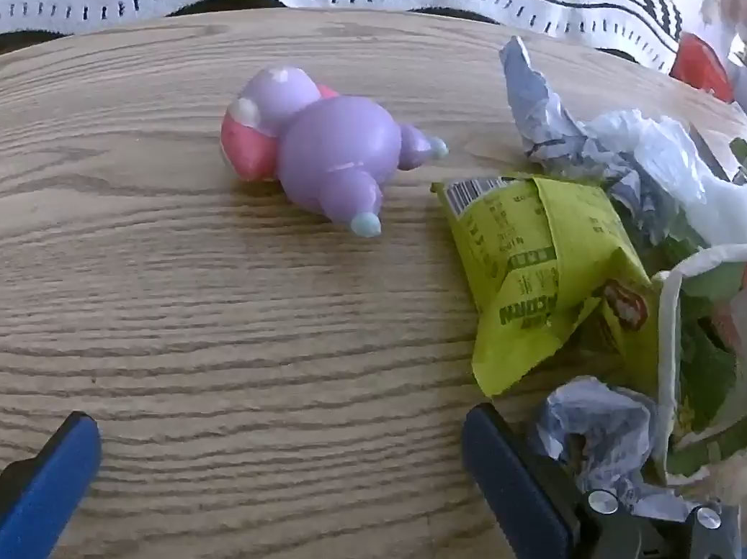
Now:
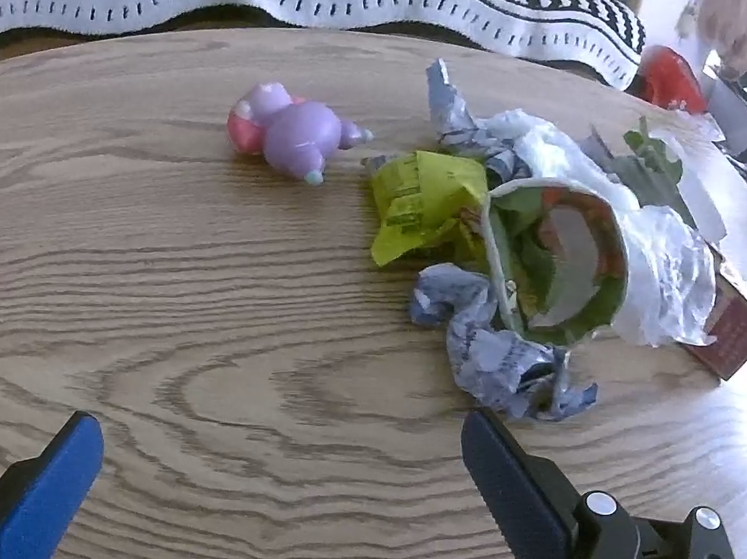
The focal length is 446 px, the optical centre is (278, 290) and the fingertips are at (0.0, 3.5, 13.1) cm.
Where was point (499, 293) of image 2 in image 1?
[663, 423]
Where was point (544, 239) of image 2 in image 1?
[719, 328]
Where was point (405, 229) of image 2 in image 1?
[526, 323]
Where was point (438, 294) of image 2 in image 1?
[567, 425]
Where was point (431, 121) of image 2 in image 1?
[516, 123]
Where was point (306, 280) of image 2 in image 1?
[356, 410]
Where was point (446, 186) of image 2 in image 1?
[593, 246]
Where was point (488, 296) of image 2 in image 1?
[650, 432]
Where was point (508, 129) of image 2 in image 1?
[623, 137]
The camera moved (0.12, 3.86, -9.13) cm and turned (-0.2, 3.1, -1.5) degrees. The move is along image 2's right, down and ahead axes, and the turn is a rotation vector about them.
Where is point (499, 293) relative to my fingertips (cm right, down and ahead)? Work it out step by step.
Same point in image 1: (663, 423)
Lens distortion: too large to triangulate
Depth ≈ 18.0 cm
Right of the camera ≈ 9.8 cm
Down from the camera ≈ 0.2 cm
From the fingertips = (right, down, depth) - fingertips = (9.8, 0.2, 18.0) - (0.0, 3.5, 13.1) = (9.8, -3.3, 4.9) cm
Would closing now pinch that exact spot? no
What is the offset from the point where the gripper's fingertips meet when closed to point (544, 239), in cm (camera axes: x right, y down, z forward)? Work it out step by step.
Same point in image 1: (719, 328)
Lens distortion: too large to triangulate
Depth ≈ 17.7 cm
Right of the camera ≈ 12.2 cm
Down from the camera ≈ -2.4 cm
From the fingertips = (right, down, depth) - fingertips = (12.2, -2.4, 17.7) - (0.0, 3.5, 13.1) = (12.2, -5.9, 4.6) cm
Would closing now pinch that exact spot? no
